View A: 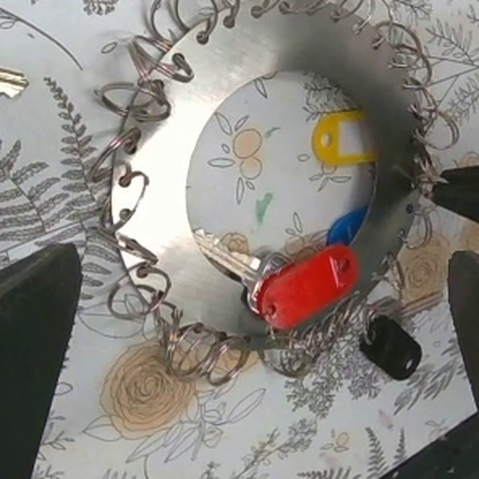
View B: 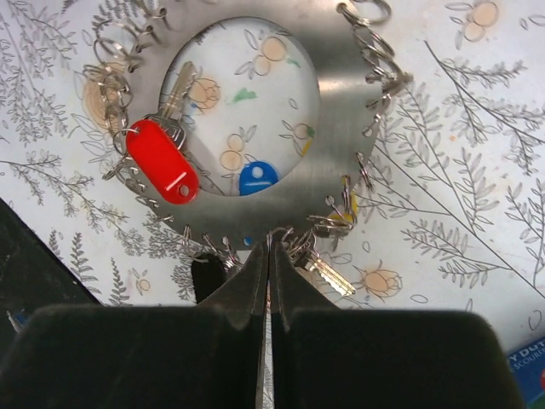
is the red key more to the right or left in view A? right
